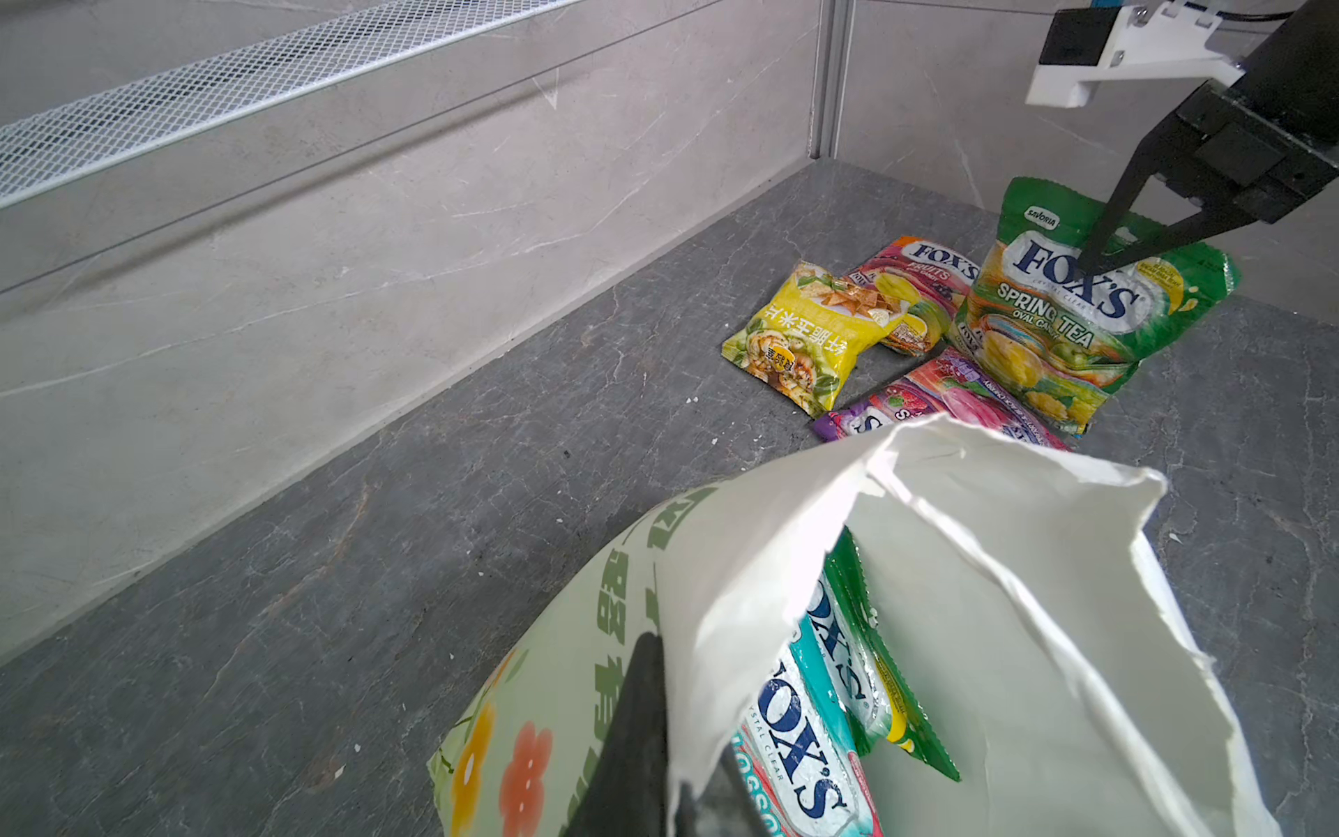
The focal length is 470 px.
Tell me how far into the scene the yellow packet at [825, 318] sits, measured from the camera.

45 cm

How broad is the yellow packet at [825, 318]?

10 cm

